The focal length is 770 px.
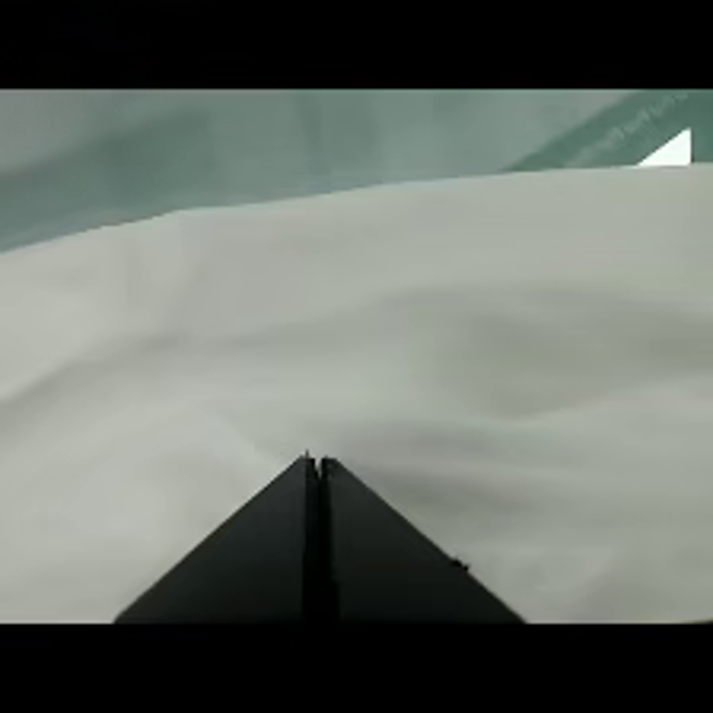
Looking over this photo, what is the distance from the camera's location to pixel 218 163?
0.26m

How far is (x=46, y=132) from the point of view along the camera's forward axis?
0.22m

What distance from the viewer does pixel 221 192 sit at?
266mm

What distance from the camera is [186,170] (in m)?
0.26

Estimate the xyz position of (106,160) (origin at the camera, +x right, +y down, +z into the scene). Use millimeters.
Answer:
(-70, -65, 237)

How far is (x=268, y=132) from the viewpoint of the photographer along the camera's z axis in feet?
0.90

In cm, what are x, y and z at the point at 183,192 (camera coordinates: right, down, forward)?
(-5.0, -5.9, 25.6)

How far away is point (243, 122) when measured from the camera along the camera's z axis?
0.882 feet

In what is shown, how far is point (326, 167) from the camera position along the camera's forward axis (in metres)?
0.29

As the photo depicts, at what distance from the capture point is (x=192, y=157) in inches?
10.11

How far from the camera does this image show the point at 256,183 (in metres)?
0.27
